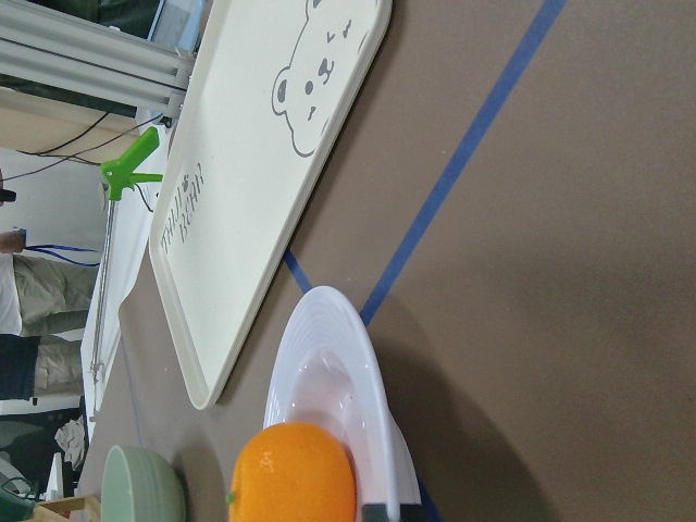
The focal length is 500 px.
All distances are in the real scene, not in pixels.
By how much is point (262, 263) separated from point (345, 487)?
211mm

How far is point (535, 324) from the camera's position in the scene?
0.196m

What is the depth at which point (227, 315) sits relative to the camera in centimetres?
42.6

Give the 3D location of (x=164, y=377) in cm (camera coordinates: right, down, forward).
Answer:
(-20.4, 13.2, 55.8)

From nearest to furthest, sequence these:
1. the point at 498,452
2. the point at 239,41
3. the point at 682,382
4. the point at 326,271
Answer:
1. the point at 682,382
2. the point at 498,452
3. the point at 326,271
4. the point at 239,41

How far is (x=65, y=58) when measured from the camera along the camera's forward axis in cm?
46.7

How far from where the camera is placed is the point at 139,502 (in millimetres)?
432

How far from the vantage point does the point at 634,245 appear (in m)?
0.169

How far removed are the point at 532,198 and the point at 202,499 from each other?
0.398 m

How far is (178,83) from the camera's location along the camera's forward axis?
1.724 feet

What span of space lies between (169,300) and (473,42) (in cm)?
41.8

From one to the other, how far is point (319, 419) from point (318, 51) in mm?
240

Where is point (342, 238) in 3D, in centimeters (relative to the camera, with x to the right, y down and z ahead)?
(-0.4, -1.3, 30.5)

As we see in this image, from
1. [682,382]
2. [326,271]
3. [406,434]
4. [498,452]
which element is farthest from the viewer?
[326,271]

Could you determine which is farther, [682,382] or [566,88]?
[566,88]

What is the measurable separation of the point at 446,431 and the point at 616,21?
0.178 meters

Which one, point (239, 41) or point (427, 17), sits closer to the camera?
point (427, 17)

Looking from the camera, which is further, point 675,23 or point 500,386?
point 500,386

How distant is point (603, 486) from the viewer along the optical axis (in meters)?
0.171

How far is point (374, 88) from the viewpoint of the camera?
0.948ft

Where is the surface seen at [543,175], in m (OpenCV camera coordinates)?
(0.077, -0.033, 0.198)

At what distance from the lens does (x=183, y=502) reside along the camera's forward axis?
1.543ft

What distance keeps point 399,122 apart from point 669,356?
17.0cm
